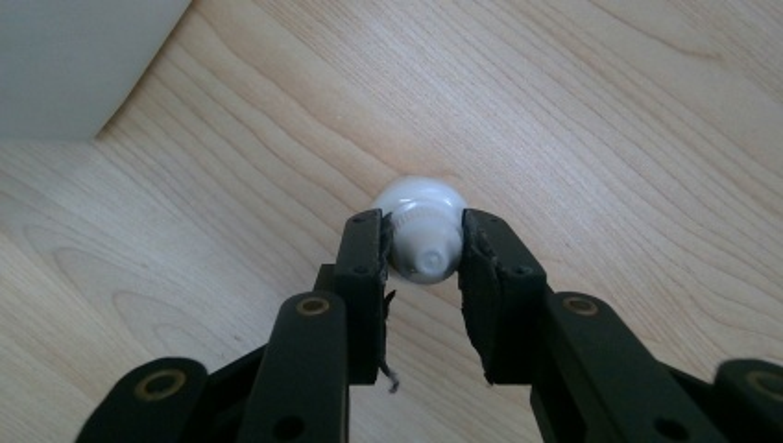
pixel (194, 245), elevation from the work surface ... 0 mm
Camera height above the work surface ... 158 mm
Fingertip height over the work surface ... 48 mm
